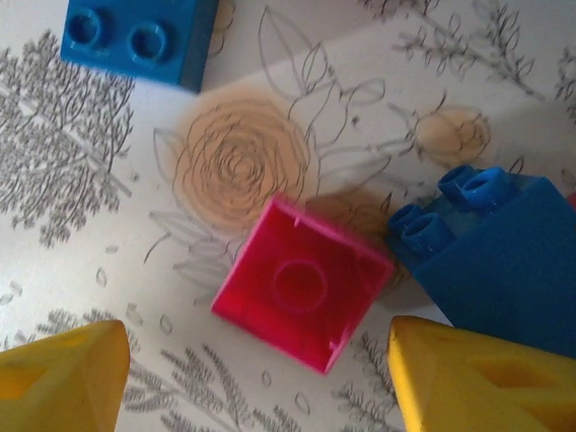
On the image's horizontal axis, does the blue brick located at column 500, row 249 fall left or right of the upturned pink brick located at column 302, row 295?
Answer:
right
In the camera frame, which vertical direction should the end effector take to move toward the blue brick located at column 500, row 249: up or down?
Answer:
up
